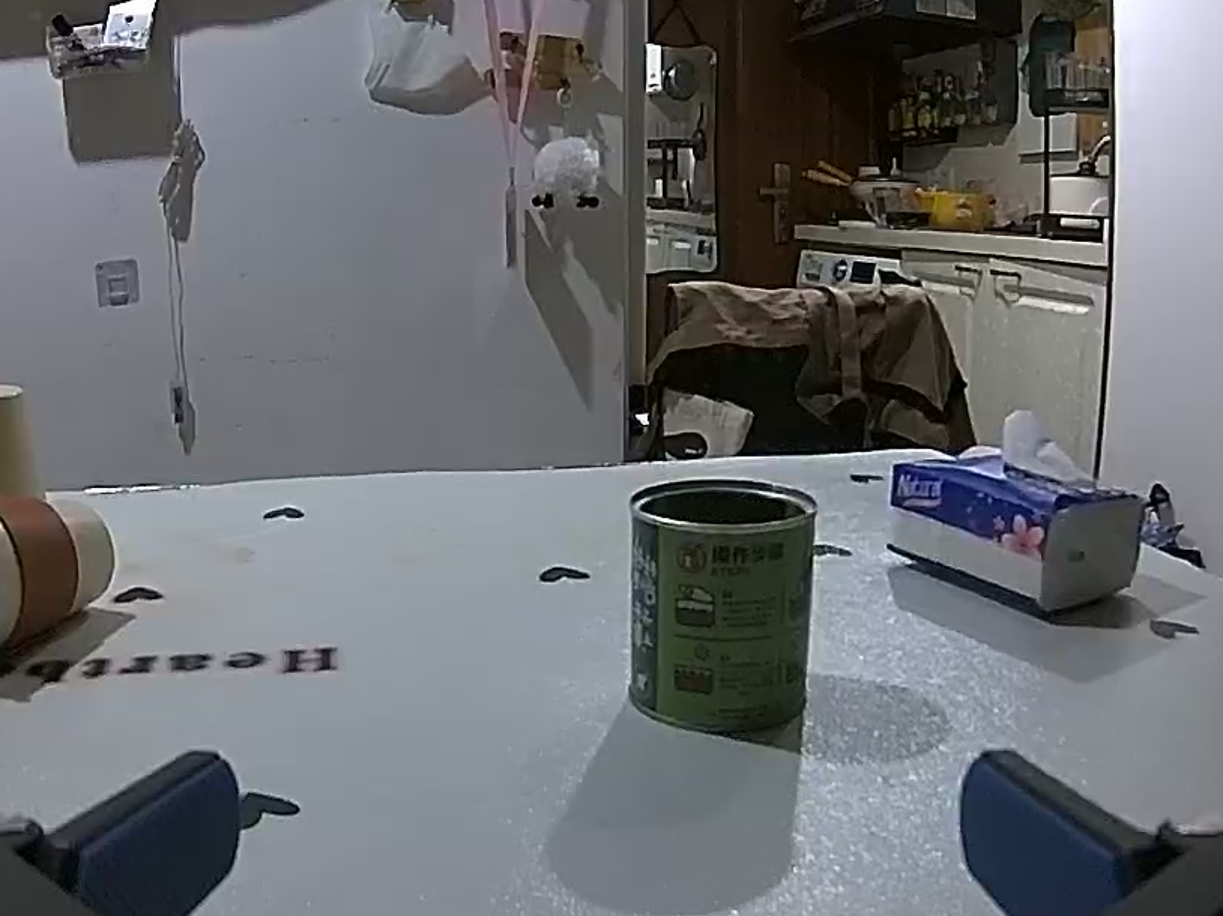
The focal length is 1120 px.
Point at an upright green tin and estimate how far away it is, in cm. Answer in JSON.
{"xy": [721, 607], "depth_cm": 42.2}
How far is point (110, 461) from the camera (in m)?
1.369
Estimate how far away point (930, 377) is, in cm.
154.7
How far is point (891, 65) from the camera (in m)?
3.625
